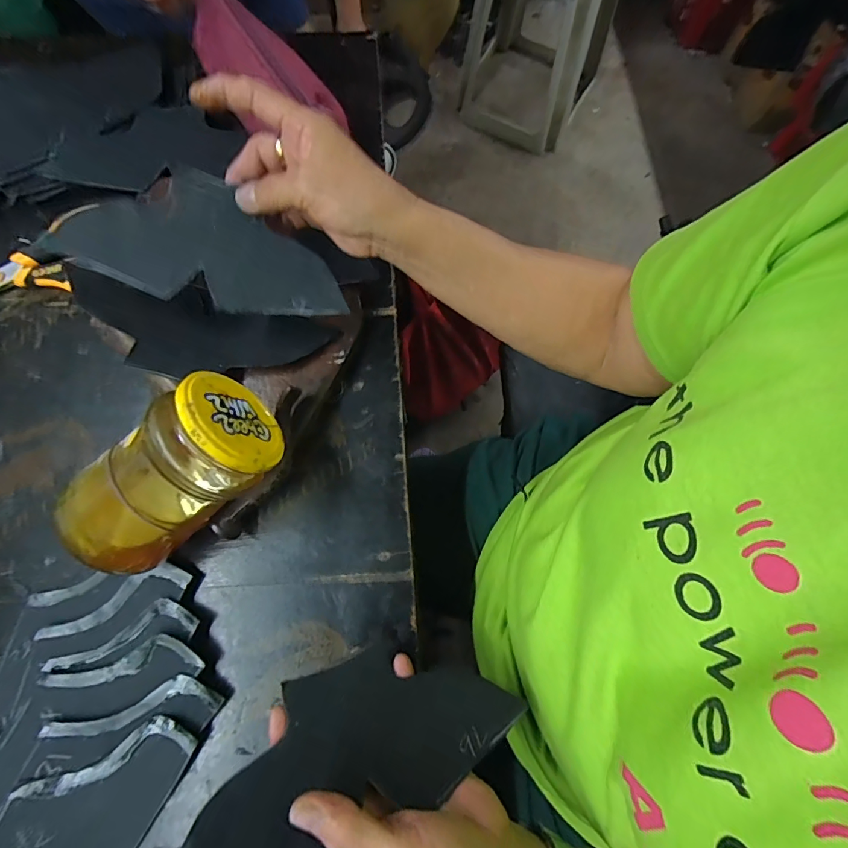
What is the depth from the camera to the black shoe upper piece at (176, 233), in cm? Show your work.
Opposite edges: (93, 210), (346, 314)
Real size across the view ≈ 19.0 cm
Size in the image = sqrt((346 - 93)^2 + (314 - 210)^2) = 274 px
Focal length ≈ 450 px
Distance from the camera = focal length * real size / size in the image = 450 * 19.0 / 274 = 31.2 cm
